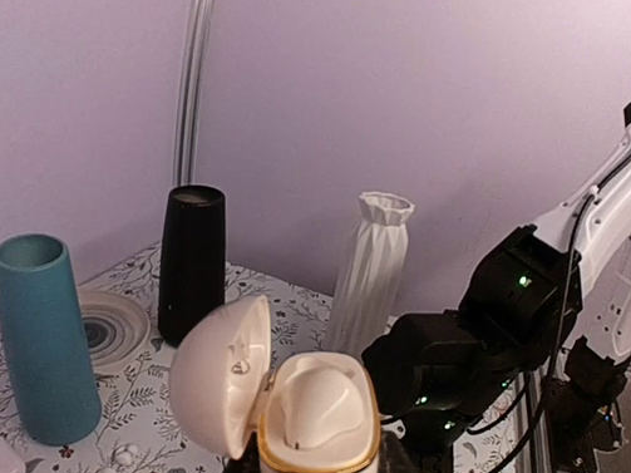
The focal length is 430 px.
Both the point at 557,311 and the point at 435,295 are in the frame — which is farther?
the point at 435,295

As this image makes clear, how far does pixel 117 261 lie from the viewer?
0.725 meters

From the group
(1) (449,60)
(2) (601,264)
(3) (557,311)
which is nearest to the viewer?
(3) (557,311)

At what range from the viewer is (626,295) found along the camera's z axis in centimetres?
39.6

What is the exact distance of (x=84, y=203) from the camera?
2.011 ft

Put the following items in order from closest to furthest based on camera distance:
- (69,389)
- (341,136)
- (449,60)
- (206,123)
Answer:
(69,389)
(449,60)
(341,136)
(206,123)

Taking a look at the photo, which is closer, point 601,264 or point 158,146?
point 601,264

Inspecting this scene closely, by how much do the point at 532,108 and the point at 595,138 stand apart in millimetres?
115

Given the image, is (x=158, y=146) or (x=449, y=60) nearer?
(x=449, y=60)

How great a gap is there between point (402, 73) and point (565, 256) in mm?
465

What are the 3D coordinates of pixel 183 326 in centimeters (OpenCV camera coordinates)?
(-17.5, 12.0, 54.4)

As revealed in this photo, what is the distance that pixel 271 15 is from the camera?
2.255 ft

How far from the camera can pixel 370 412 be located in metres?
0.076

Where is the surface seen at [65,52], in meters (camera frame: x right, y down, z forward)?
(-0.344, -0.253, 0.484)

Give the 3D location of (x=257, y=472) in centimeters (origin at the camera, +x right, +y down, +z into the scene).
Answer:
(-1.1, 4.6, 7.5)

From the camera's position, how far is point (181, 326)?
0.544 meters

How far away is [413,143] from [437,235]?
0.161 metres

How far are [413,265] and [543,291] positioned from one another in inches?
18.69

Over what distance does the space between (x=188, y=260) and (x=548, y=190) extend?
554mm

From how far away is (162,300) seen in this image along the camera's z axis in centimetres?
54.3

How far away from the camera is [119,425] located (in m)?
0.414

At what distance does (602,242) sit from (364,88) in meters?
0.488

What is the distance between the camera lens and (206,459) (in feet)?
1.316
